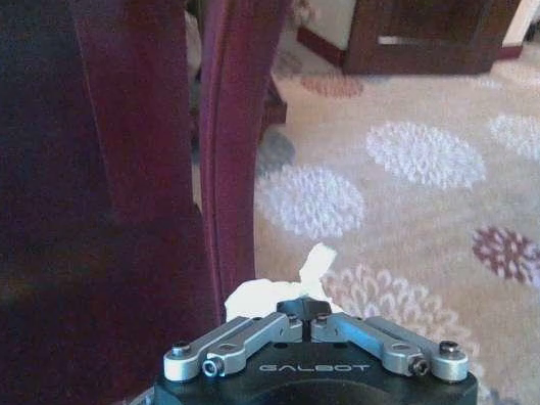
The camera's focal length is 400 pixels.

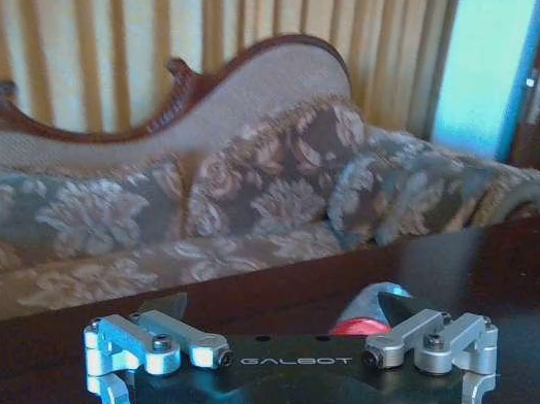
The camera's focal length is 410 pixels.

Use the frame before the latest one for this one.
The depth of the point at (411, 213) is 116 cm.
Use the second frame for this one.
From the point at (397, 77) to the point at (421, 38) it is 27 cm.
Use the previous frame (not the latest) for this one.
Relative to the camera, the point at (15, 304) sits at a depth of 73 cm.
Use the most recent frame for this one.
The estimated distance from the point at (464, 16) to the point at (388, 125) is 80 cm.
